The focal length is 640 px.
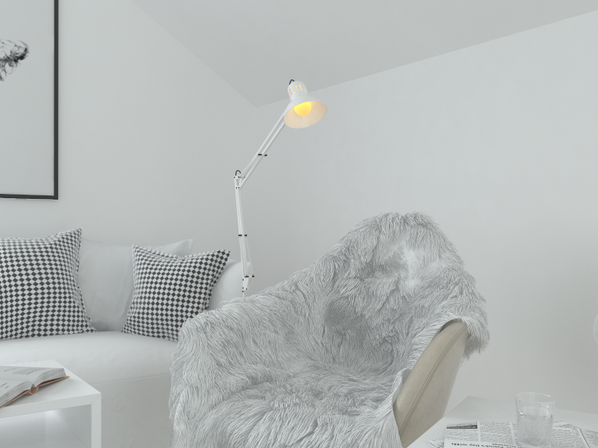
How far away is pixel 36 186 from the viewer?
3.10 metres

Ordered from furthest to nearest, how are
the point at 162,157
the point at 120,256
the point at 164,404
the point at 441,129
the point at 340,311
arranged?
the point at 162,157, the point at 120,256, the point at 441,129, the point at 164,404, the point at 340,311

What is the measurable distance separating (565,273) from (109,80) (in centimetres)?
240

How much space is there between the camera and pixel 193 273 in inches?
103

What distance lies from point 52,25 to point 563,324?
268cm

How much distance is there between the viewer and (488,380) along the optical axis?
2402 mm

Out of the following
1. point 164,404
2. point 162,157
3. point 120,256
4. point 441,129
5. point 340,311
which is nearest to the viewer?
point 340,311

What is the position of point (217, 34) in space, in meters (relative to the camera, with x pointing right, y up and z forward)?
(-0.42, 0.97, 3.28)

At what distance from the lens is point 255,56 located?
130 inches

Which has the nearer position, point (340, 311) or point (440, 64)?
point (340, 311)

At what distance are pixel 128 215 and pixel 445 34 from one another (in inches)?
72.8

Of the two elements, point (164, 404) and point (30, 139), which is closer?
point (164, 404)

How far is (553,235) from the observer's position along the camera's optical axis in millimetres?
2183

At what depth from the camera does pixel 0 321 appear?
2.44 metres

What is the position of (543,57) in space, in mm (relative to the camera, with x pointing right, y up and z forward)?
(852, 579, 2224)

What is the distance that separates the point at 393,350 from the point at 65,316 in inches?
56.0

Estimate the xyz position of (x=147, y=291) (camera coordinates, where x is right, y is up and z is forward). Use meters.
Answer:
(-0.62, -0.28, 2.62)

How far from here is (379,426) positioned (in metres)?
1.36

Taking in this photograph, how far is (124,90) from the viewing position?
11.0 feet

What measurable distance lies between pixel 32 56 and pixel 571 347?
106 inches

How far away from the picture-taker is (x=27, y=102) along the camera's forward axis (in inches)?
121

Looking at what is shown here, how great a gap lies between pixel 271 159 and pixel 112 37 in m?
1.07

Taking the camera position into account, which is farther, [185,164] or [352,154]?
[185,164]
